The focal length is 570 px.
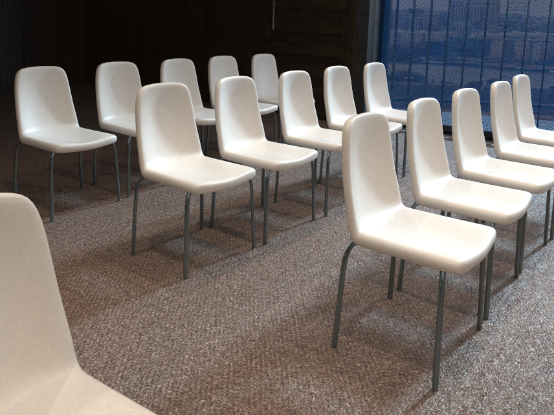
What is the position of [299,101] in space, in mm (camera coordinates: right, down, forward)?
(166, -766, 4042)

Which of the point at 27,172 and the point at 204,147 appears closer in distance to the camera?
the point at 27,172

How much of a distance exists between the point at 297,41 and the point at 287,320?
16.9 ft

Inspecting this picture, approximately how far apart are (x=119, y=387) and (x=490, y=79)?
510 centimetres

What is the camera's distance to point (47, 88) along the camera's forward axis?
12.4ft

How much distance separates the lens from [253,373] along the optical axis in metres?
2.18

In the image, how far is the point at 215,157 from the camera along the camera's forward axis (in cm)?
512

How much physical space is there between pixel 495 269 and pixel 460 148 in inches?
26.3

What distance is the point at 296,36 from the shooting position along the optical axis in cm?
699

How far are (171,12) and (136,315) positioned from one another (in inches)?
259

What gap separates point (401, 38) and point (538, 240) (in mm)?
3578

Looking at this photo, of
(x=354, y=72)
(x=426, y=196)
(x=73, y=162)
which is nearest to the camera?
(x=426, y=196)

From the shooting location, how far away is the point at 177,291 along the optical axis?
108 inches

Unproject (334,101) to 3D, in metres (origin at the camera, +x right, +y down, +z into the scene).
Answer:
(0.46, -0.84, 4.45)

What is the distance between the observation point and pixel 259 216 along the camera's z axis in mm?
3713

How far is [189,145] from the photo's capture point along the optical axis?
3220mm

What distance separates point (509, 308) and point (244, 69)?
5.59 m

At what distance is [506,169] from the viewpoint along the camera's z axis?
3.24 meters

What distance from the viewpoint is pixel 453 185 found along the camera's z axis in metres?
2.89

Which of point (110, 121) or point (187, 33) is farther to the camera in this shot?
point (187, 33)

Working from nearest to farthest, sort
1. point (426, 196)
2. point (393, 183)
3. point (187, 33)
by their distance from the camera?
1. point (393, 183)
2. point (426, 196)
3. point (187, 33)

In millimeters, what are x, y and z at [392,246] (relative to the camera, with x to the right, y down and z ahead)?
(422, 139, 2122)

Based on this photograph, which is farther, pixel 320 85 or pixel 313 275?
pixel 320 85
